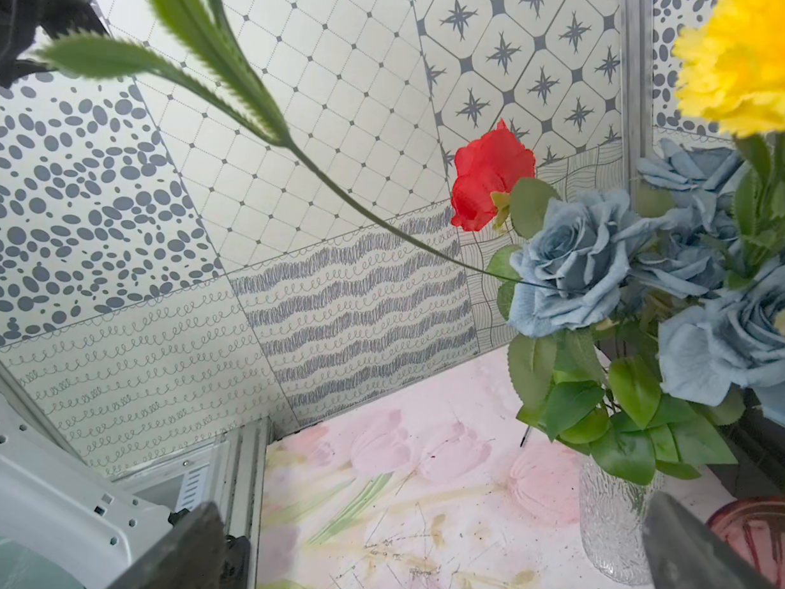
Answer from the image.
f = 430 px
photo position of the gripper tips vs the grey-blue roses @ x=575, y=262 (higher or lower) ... Lower.
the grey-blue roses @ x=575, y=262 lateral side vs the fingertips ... Right.
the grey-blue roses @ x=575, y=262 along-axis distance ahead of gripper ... 18 cm.
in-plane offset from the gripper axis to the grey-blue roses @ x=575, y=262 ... Right 9 cm; down 2 cm.
